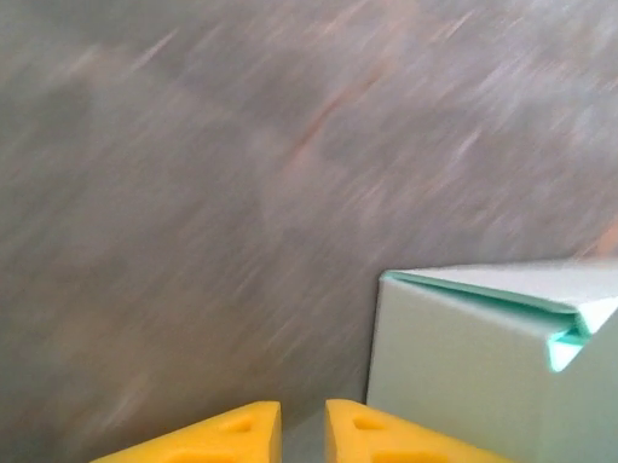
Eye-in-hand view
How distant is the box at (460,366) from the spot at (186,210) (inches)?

2.1 inches

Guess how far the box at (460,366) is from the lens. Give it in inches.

3.2 inches

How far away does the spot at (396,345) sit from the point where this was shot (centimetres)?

9.7 centimetres

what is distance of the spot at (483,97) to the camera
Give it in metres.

0.114 metres

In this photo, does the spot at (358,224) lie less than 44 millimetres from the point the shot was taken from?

No

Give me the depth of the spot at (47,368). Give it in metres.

0.069 metres

